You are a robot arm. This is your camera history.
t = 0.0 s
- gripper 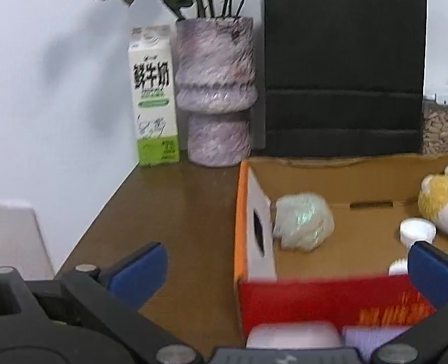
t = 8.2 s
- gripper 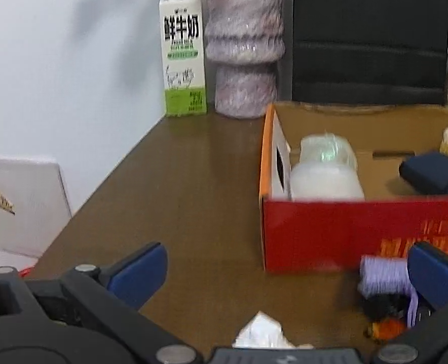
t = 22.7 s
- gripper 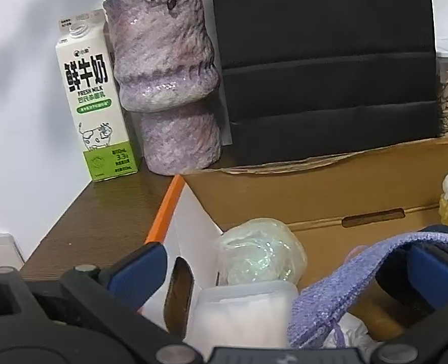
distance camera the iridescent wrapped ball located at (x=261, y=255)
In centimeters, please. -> Roughly 23.3 cm.
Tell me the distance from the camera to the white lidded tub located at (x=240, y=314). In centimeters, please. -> Roughly 20.9 cm.
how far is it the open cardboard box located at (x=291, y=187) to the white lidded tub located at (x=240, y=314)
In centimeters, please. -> Roughly 14.1 cm.
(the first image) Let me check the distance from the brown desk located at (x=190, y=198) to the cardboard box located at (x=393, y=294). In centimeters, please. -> Roughly 34.1 cm.
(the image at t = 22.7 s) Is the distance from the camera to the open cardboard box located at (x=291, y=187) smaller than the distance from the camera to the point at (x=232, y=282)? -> No.
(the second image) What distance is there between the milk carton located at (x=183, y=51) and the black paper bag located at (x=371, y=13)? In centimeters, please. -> Roughly 31.5 cm.
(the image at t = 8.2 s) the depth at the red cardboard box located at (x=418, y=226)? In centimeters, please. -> Roughly 25.1 cm.
